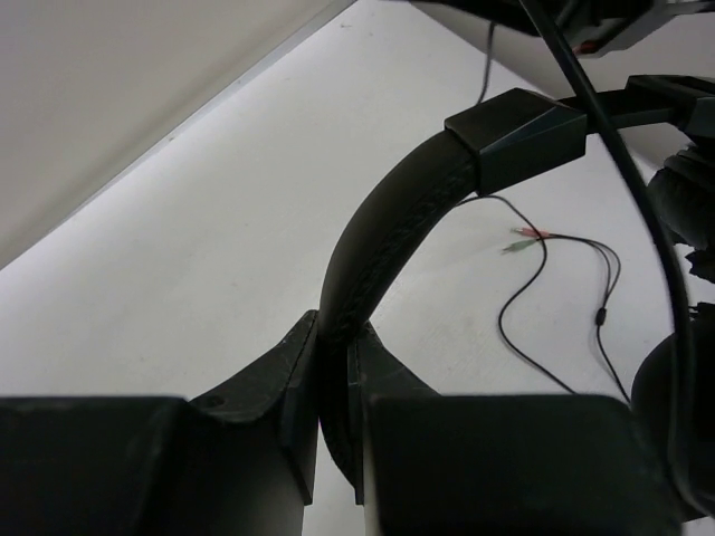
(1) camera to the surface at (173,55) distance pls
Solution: around 20.7 inches
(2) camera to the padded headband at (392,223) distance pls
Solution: around 4.0 inches
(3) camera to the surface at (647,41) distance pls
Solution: around 21.2 inches
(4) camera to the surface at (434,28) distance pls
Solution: around 26.3 inches
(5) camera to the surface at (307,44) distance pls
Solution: around 25.3 inches
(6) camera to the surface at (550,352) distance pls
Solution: around 19.9 inches
